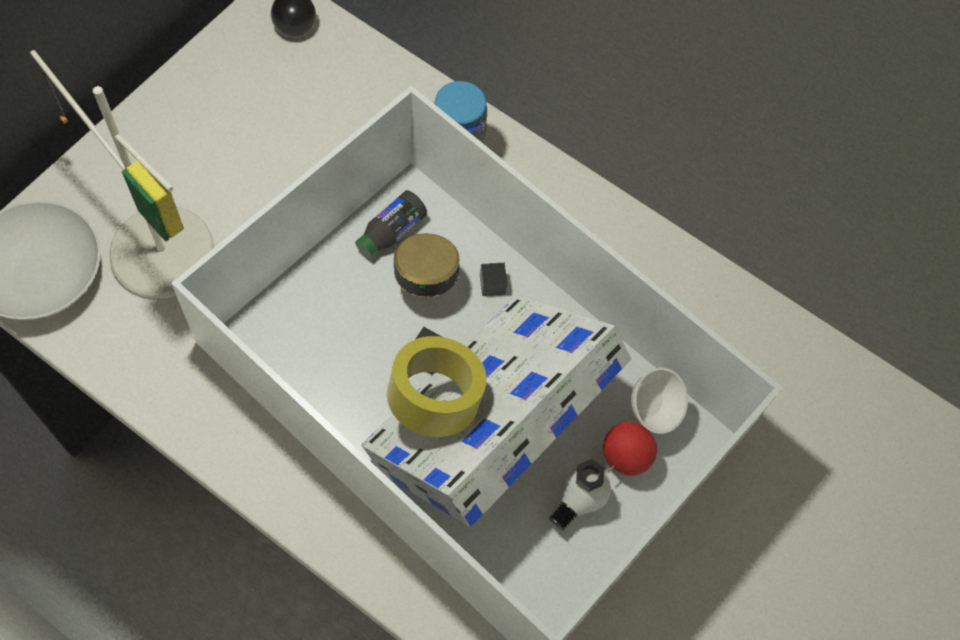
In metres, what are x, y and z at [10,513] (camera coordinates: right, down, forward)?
(-0.902, 0.372, 2.199)

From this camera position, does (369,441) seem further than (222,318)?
No

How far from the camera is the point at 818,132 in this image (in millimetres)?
2689

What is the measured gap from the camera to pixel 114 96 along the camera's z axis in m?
1.67

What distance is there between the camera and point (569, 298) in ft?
5.07

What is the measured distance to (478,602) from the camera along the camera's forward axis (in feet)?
4.35

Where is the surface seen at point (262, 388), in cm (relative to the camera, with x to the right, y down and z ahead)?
(-26.2, 8.2, 137.7)

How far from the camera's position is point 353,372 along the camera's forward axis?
4.860 feet

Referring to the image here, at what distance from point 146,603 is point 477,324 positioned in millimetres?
1023

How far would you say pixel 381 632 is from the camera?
2145mm

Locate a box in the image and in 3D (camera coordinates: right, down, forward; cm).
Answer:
[513,409], at (3.9, 10.3, 131.6)

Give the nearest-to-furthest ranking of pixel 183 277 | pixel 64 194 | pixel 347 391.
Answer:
1. pixel 183 277
2. pixel 347 391
3. pixel 64 194

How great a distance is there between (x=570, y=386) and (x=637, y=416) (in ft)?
0.40

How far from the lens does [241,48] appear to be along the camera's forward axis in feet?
5.55

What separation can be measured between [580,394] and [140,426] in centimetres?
55.4

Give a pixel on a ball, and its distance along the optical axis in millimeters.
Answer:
[293, 17], 1652 millimeters

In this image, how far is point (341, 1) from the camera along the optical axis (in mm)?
2770

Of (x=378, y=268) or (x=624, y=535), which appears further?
(x=378, y=268)

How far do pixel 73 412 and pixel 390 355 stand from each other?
91.7 cm
